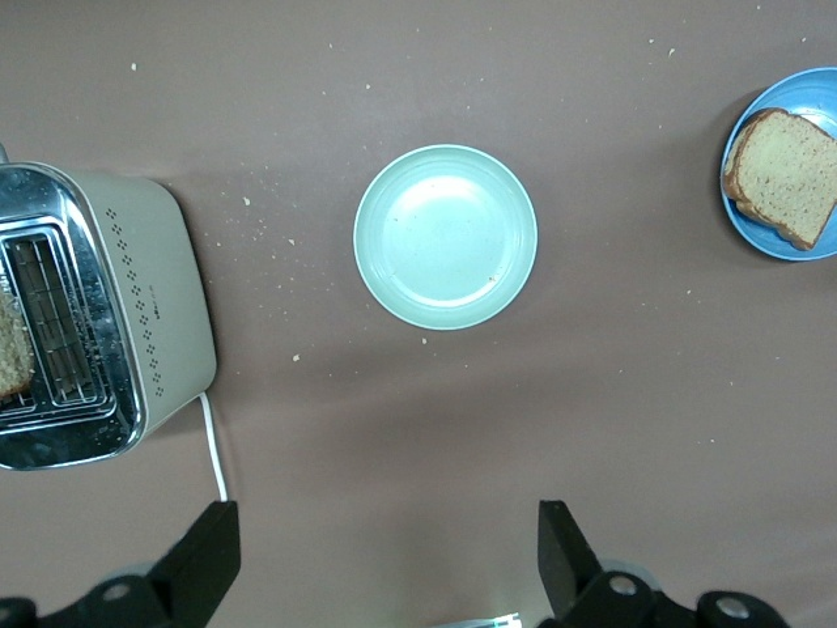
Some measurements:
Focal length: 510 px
From the fingertips, the distance to the blue plate at x=446, y=228 comes to four hundred thirty-one millimetres.
From the fingertips, the distance to the toaster comes to three hundred forty-seven millimetres.
